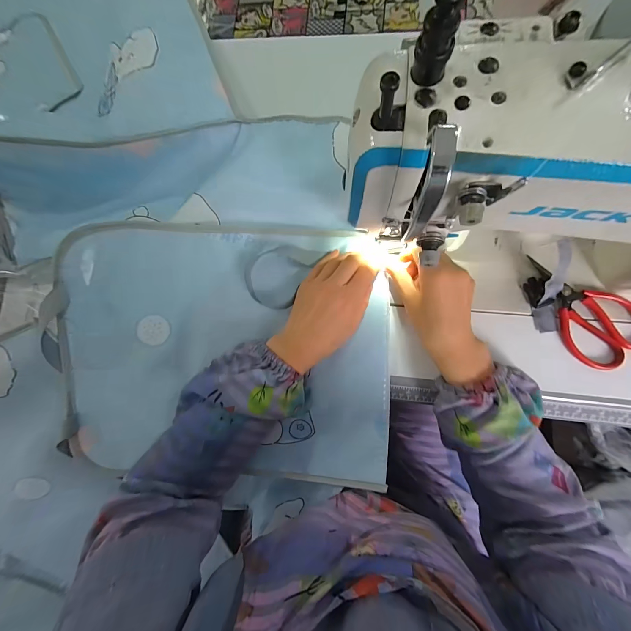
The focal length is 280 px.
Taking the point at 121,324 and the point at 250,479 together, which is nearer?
the point at 121,324

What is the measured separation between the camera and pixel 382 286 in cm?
37.1

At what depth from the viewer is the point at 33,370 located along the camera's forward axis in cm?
37.7

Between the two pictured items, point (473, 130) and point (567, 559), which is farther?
point (567, 559)

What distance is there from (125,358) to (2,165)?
0.29 metres

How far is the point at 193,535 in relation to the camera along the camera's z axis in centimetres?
27.6

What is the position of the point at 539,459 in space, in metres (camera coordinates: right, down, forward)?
(0.229, 0.147, 0.288)

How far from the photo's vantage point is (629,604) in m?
0.23

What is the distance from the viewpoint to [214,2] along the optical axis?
18.16 inches

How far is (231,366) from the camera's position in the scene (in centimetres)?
34.5

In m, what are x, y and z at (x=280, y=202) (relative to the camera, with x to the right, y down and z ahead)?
(-0.048, -0.152, 0.378)

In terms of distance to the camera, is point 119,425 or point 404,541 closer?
point 404,541

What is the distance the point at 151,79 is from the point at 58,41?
273mm

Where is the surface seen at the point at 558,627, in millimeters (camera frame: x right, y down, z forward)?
(194, 249, 224)

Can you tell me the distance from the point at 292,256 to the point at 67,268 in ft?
0.88

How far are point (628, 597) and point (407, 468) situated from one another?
25.8 cm

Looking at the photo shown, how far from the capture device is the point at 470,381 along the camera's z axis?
29.7cm

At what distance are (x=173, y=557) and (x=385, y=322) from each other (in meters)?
0.32

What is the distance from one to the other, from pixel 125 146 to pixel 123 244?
133mm

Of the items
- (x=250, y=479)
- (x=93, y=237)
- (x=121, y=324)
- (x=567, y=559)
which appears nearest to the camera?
(x=567, y=559)

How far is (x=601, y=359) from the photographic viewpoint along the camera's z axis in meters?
0.34

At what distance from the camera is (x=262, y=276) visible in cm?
37.7

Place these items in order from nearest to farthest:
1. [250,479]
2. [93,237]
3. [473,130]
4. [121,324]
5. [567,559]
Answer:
[473,130] < [567,559] < [93,237] < [121,324] < [250,479]
